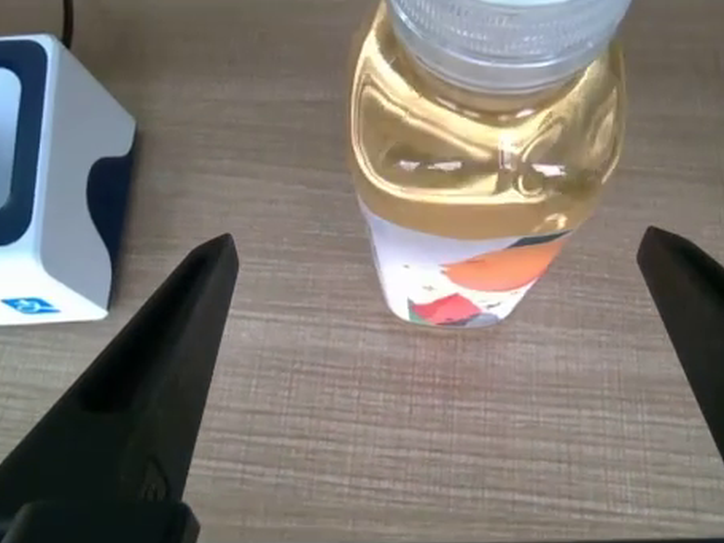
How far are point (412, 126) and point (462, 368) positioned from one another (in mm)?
161

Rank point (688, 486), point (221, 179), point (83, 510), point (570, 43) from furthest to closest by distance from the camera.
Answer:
point (221, 179), point (688, 486), point (570, 43), point (83, 510)

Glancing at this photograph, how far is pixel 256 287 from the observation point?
27.0 cm

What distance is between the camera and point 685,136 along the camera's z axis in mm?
282

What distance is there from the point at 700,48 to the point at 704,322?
29.4cm

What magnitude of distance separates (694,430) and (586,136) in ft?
0.618

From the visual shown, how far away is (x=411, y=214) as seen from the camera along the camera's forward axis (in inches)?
4.76

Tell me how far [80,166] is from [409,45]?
0.648 ft

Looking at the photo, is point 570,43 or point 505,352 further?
point 505,352

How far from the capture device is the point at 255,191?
0.955 feet

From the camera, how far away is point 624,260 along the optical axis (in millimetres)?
259

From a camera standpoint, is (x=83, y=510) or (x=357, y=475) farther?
(x=357, y=475)

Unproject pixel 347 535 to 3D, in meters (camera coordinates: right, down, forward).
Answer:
(-0.006, 0.114, 0.223)

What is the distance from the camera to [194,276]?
0.107 m

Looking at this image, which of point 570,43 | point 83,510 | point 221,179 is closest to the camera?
point 83,510

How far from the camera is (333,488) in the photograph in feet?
0.759

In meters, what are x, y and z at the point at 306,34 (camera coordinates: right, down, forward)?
(-0.035, -0.151, 0.332)

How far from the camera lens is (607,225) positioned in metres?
0.266

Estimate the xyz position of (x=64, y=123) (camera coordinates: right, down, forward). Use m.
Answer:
(-0.130, -0.065, 0.234)

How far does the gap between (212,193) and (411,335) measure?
0.446ft

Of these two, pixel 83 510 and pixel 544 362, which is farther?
pixel 544 362

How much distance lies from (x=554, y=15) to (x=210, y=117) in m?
0.265

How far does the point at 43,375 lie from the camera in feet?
0.859
